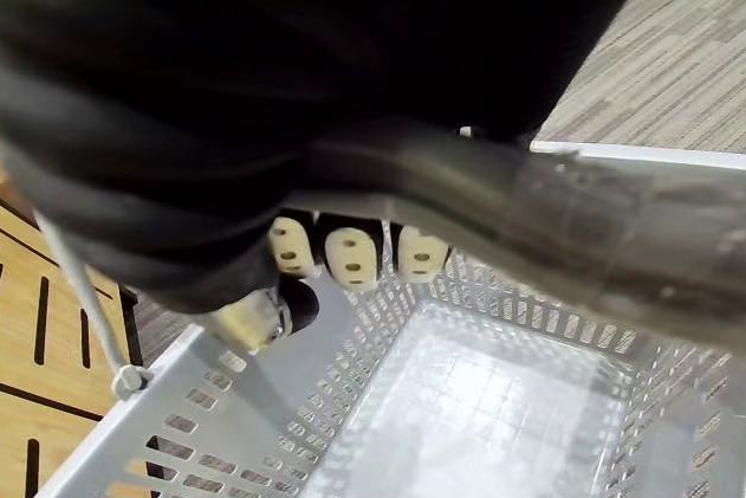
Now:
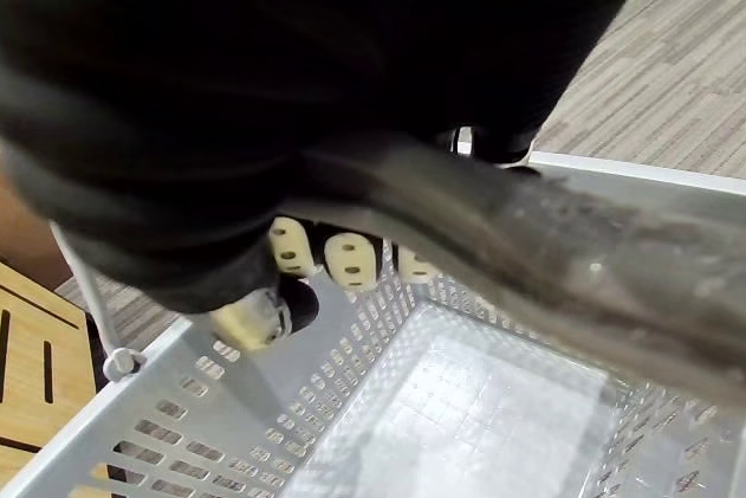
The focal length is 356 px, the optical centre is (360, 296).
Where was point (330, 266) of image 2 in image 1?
on the gripper
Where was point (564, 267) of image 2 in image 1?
moved
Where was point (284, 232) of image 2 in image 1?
on the gripper
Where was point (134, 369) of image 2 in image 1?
moved
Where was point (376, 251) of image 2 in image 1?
on the gripper
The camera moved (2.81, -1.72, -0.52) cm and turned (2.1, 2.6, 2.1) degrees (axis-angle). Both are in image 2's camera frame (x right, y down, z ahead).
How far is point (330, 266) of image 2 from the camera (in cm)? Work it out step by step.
Match in image 1: it moves with the camera, so can't triangulate
Depth ≈ 10.2 cm
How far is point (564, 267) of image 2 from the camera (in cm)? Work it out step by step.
Match in image 1: it moved, so can't triangulate
Depth ≈ 6.7 cm
